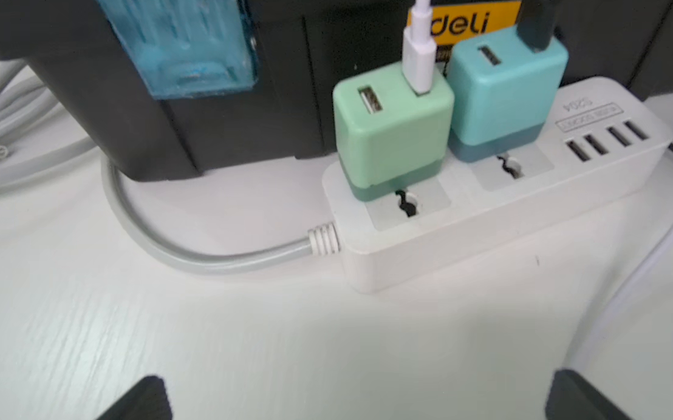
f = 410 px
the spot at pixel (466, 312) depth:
0.180 m
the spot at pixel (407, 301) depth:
0.185 m
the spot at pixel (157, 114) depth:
0.190 m
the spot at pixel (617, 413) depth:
0.080 m
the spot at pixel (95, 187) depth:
0.241 m
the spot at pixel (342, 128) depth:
0.155 m
